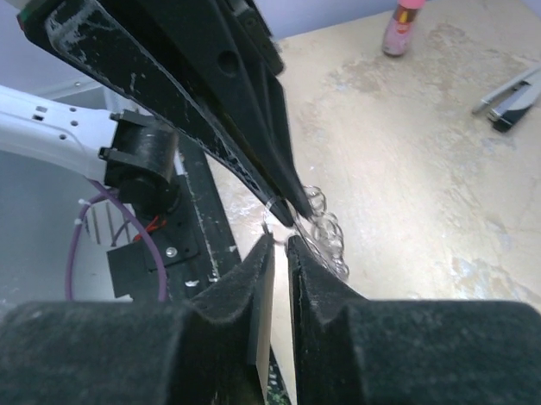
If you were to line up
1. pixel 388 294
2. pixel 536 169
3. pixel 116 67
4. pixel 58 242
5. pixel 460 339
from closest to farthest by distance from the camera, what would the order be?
pixel 460 339 → pixel 116 67 → pixel 388 294 → pixel 58 242 → pixel 536 169

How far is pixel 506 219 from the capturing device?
0.464 m

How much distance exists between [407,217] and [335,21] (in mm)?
444

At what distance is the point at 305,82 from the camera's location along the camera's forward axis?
592 millimetres

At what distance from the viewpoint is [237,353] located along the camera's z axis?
0.059 metres

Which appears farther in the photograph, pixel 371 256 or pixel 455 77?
pixel 455 77

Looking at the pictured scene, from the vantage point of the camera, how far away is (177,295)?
0.427 metres

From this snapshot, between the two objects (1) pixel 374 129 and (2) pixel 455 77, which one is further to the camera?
(2) pixel 455 77

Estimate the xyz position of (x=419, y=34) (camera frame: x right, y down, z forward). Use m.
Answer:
(0.286, -0.322, 0.640)

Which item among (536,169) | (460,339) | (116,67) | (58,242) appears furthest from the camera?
(536,169)

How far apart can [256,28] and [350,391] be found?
0.493 feet

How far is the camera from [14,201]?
491mm

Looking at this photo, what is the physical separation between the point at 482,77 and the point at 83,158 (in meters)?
0.639

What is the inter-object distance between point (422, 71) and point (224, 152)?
1.887 feet

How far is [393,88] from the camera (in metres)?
0.580

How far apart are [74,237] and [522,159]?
66.4 centimetres

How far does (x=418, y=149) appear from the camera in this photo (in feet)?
1.710

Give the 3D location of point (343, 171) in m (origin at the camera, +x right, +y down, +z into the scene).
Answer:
(0.110, -0.047, 0.508)

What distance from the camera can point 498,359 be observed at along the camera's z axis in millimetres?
30

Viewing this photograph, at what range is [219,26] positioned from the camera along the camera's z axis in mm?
119

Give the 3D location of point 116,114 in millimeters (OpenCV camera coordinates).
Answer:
(-165, -95, 366)

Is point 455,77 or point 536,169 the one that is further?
point 455,77

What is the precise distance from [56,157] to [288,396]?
14.16 inches
